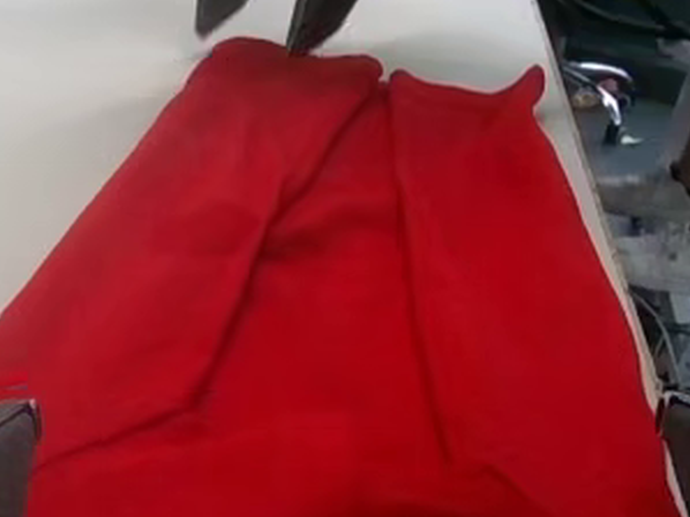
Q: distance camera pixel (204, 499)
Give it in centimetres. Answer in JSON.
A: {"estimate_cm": 17.9}
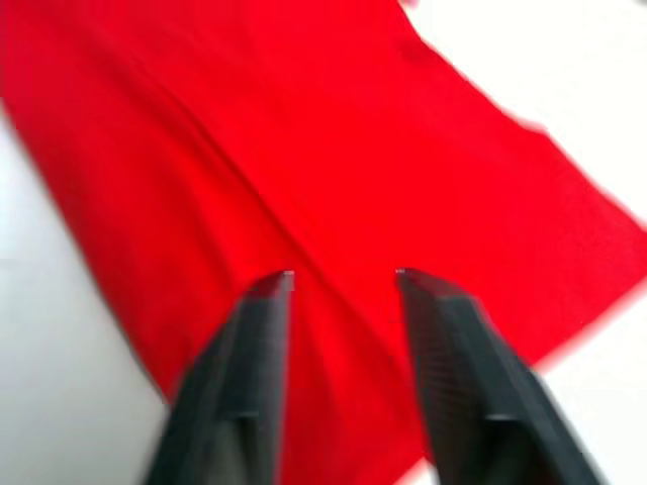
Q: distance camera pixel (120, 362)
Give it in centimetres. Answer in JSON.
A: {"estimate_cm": 12.8}
